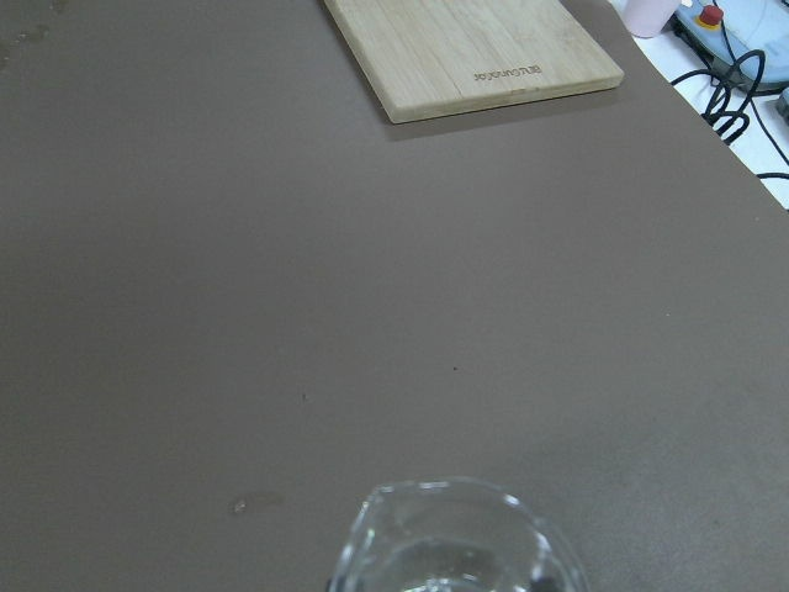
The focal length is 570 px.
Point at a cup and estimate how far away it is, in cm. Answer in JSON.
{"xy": [448, 535], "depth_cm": 29.2}
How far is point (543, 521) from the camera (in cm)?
31.5
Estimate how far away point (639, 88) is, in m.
0.556
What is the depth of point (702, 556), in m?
0.316
